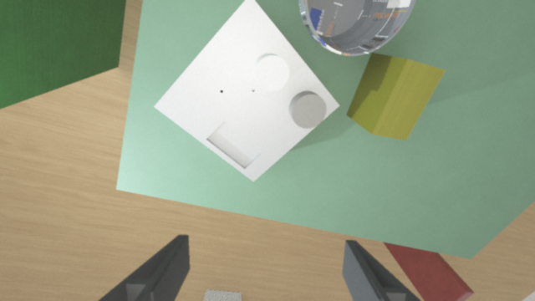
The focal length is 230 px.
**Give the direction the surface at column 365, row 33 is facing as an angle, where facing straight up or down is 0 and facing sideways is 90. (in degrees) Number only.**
77

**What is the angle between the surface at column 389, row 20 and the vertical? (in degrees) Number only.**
7

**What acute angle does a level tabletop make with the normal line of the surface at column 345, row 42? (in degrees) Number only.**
15

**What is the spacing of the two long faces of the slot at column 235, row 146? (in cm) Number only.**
4.2

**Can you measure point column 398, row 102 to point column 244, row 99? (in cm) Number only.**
23.1

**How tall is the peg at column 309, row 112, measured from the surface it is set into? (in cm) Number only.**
2.1

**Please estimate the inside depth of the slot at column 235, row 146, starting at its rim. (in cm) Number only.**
0.7

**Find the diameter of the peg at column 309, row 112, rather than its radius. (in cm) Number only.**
5.3

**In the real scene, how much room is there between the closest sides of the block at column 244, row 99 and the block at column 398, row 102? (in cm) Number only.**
5.6

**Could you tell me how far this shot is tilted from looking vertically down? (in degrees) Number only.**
29

